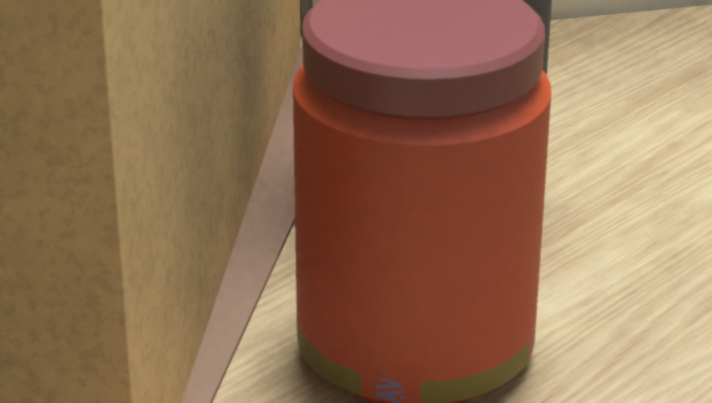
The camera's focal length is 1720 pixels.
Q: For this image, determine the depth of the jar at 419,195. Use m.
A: about 0.462 metres
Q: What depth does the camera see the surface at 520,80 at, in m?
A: about 0.461 metres
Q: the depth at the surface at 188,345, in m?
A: about 0.509 metres
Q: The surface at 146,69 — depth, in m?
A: about 0.432 metres
